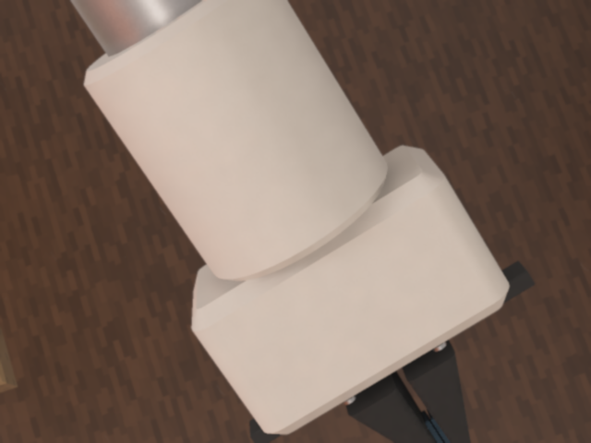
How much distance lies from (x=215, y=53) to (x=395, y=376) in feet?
0.441

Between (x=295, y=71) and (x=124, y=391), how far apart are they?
1171 millimetres

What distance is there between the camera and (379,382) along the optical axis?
0.370 meters

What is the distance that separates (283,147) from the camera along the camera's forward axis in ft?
1.055

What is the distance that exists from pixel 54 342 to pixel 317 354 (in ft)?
3.816

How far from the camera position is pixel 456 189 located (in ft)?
4.934

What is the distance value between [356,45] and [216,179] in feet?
4.119

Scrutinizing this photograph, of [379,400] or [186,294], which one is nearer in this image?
[379,400]

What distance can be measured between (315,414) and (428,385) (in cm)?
3.8

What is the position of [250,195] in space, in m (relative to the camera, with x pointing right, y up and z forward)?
(-0.013, 0.008, 0.324)

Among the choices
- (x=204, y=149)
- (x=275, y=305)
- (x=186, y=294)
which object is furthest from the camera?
(x=186, y=294)

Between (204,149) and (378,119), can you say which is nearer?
(204,149)

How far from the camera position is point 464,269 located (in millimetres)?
343

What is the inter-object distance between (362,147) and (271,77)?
0.039 m

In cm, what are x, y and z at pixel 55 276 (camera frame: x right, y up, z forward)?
(-32.0, -7.3, 147.9)

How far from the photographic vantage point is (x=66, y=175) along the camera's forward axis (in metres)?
1.510

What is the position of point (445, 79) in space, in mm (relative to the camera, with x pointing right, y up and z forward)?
(208, 197, 1540)

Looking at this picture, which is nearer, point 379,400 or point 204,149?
point 204,149

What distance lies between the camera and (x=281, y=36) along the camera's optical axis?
12.74 inches

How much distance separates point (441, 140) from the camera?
4.986 ft

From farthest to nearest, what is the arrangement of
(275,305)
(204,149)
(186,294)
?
1. (186,294)
2. (275,305)
3. (204,149)

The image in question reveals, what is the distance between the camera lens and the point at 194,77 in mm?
312

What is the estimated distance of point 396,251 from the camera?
34.0 cm
